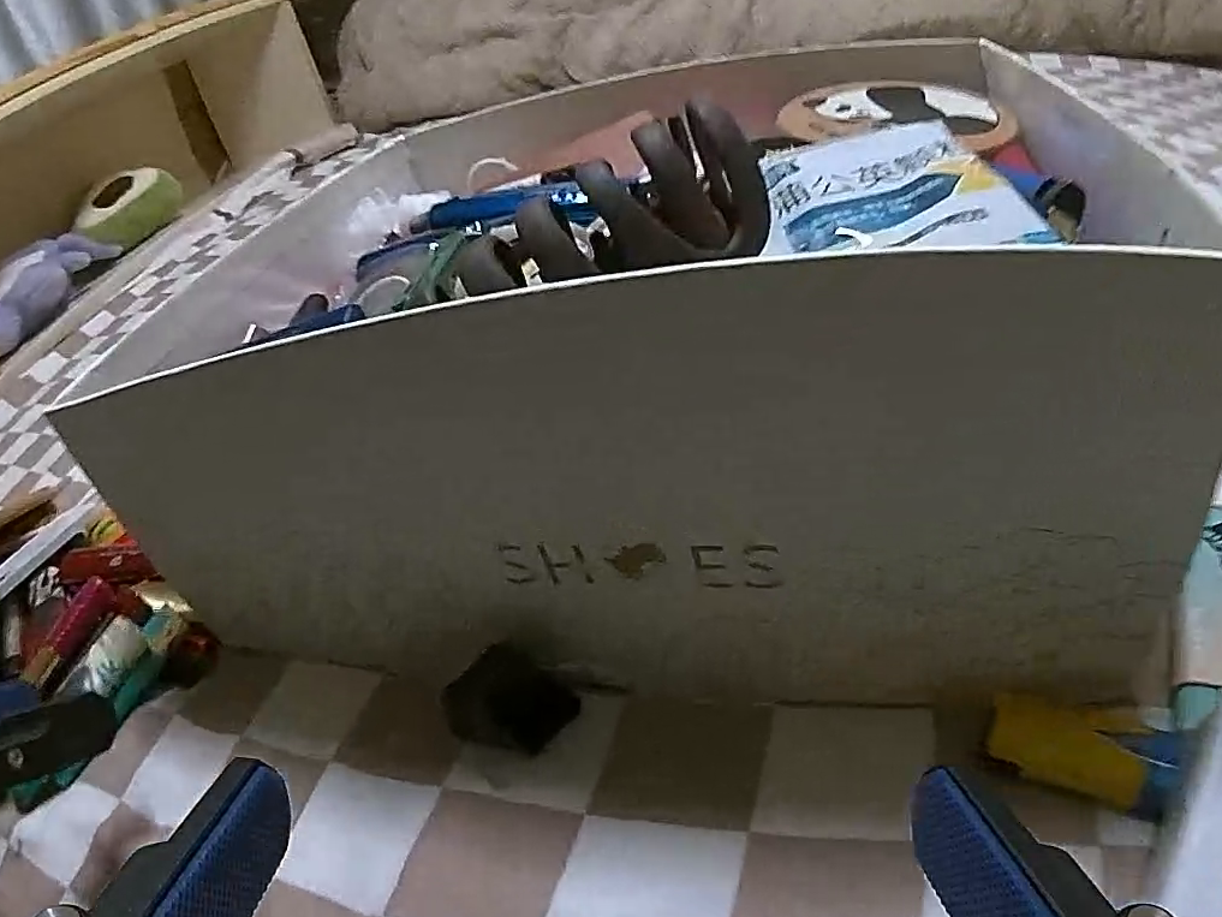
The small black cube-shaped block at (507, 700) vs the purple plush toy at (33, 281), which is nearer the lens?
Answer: the small black cube-shaped block
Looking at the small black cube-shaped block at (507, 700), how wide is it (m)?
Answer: approx. 0.027 m
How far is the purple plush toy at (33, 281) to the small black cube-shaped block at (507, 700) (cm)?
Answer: approx. 81.9 cm
